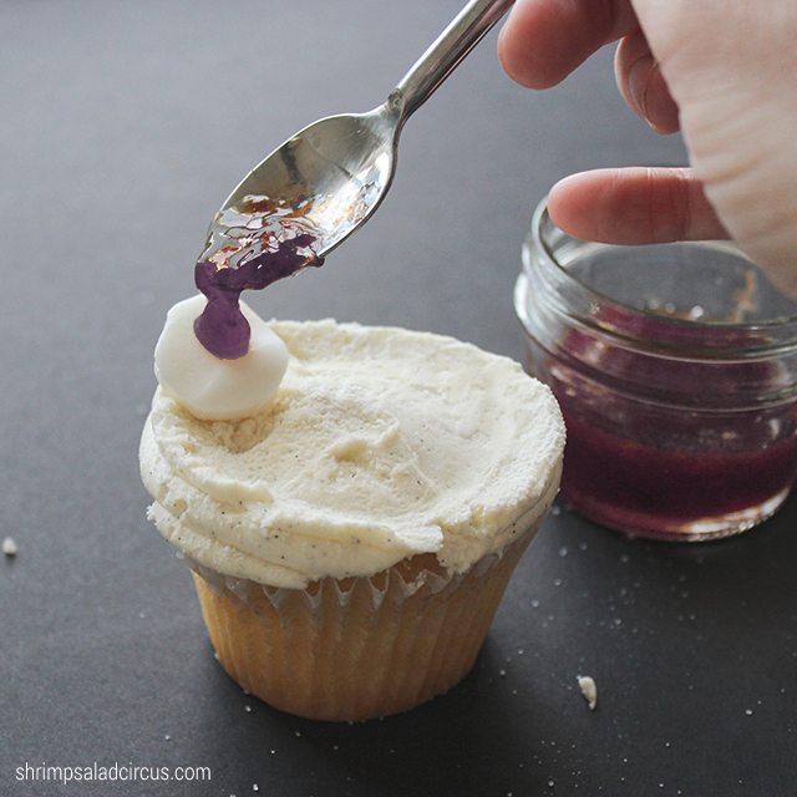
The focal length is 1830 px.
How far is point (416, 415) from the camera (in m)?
0.322
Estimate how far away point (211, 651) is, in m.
0.345
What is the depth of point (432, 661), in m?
0.329
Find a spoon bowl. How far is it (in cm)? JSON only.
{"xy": [330, 172], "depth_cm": 31.5}
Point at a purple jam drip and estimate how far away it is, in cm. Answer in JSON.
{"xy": [237, 280], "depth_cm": 30.8}
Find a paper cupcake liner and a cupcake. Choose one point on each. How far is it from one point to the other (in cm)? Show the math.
Paper cupcake liner: at (356, 634), depth ≈ 31.6 cm
Cupcake: at (346, 502), depth ≈ 30.4 cm
Difference in the image plane ≈ 2.4 cm
Depth difference = 31.6 − 30.4 = 1.2 cm
Total distance = √(difference in the image plane² + depth difference²) = √(2.4² + 1.2²) = 2.7 cm
